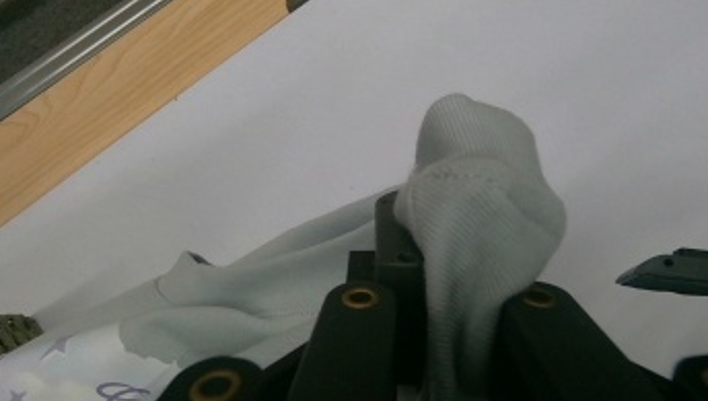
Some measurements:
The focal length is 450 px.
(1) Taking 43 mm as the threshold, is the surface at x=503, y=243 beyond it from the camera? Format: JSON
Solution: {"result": true}
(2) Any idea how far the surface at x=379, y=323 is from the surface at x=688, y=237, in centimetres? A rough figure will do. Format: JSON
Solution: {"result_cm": 33}
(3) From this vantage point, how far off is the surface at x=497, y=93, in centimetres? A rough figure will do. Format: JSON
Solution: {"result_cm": 35}
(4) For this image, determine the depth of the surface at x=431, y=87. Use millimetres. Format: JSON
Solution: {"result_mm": 351}
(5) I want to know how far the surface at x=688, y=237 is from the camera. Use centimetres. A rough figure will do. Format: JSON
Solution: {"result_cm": 31}
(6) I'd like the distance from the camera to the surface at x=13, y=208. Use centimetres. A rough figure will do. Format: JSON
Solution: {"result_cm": 38}
